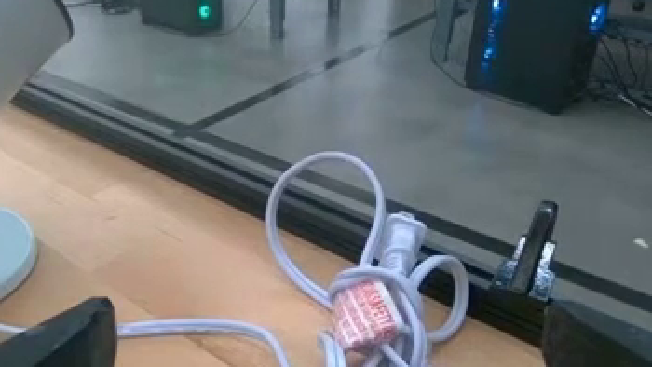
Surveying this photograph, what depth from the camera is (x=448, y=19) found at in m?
3.15

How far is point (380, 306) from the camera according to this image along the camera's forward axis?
0.786 ft

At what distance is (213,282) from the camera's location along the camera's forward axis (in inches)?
12.43

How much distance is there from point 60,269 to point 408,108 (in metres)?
2.46

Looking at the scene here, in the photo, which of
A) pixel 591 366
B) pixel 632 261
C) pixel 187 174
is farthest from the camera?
pixel 632 261

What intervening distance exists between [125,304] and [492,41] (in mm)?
2725

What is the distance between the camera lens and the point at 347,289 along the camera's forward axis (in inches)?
10.14

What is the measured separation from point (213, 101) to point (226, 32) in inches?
36.68

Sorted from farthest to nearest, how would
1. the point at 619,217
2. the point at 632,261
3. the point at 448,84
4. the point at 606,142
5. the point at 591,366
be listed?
the point at 448,84, the point at 606,142, the point at 619,217, the point at 632,261, the point at 591,366

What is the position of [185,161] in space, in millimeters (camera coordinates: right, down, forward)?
(-93, -14, 397)

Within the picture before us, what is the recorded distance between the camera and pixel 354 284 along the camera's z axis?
10.07 inches

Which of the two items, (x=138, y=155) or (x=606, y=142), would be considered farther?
(x=606, y=142)

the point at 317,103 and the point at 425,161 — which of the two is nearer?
the point at 425,161

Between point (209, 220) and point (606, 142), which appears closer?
point (209, 220)

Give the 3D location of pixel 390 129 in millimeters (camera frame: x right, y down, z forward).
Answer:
(255, -213, 2533)

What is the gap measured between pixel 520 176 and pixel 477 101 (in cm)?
67.1

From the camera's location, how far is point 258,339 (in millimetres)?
280

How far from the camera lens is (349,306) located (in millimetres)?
248

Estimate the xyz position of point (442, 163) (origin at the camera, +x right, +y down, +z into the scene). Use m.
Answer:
(0.422, -0.069, 2.292)

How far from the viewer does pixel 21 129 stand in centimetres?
46.9

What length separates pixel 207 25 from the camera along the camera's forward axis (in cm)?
352.9

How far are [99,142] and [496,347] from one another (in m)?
0.32

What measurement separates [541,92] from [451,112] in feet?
1.29
